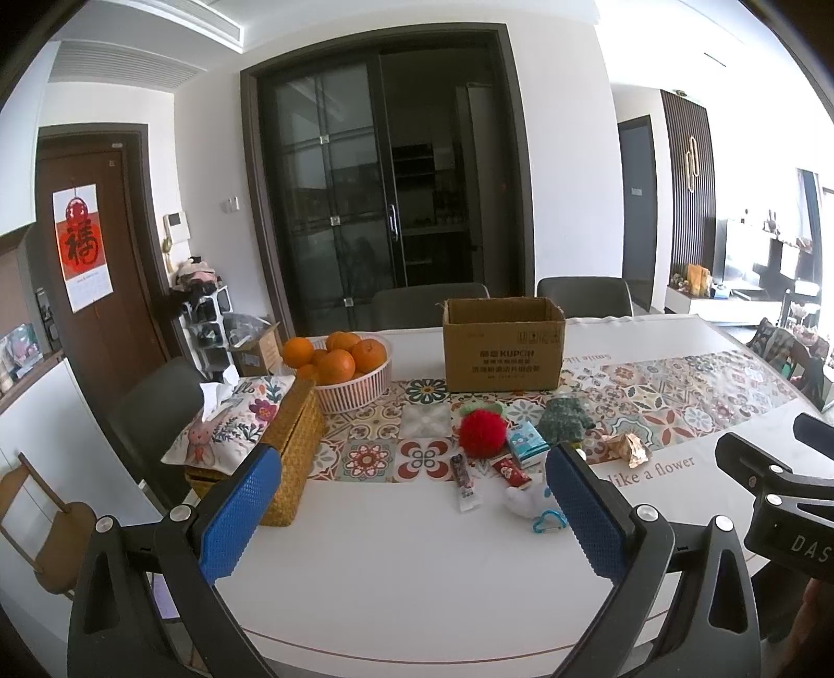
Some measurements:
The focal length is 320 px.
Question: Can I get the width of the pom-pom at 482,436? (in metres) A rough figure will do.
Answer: 0.07m

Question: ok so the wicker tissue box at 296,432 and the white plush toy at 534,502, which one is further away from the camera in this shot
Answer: the wicker tissue box

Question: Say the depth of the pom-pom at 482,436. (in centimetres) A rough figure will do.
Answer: 46cm

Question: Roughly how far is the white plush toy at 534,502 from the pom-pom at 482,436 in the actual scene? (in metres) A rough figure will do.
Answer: 0.13m

